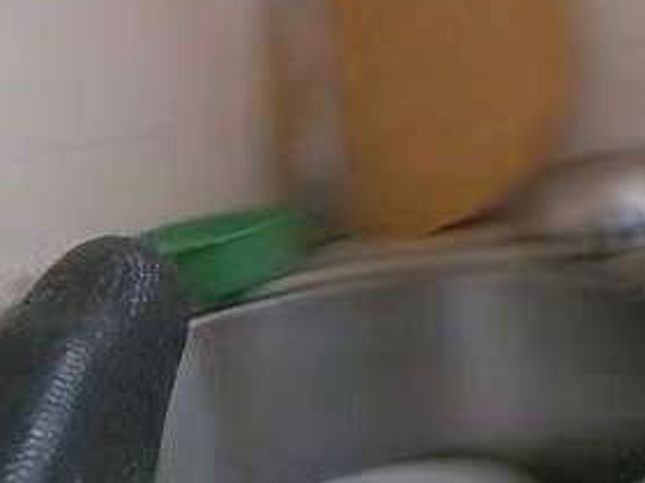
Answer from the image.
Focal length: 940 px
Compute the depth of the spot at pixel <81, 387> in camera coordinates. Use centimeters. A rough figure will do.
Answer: Its depth is about 7 cm.
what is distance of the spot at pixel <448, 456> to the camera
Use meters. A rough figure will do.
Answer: I'd say 0.59 m.
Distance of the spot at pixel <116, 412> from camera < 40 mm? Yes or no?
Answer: no
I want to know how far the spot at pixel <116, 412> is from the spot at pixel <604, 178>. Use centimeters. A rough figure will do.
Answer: Around 51 cm, point to point.
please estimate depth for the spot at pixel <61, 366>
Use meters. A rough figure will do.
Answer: Somewhere near 0.07 m.
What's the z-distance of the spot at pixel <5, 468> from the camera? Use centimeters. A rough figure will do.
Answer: Maybe 6 cm.
